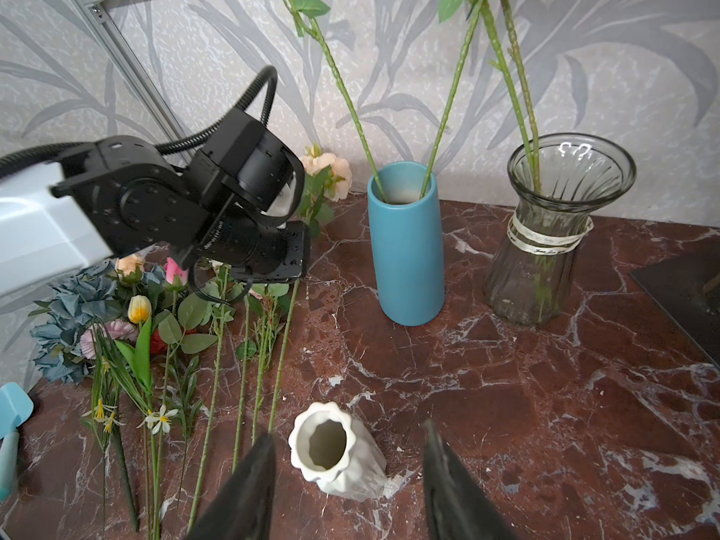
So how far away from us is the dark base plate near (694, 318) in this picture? 398 mm
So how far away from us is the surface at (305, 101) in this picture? 582 mm
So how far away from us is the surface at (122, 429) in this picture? 457 mm
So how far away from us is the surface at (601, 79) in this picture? 412 mm
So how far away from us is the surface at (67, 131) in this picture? 578 mm
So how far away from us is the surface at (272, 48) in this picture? 526 mm
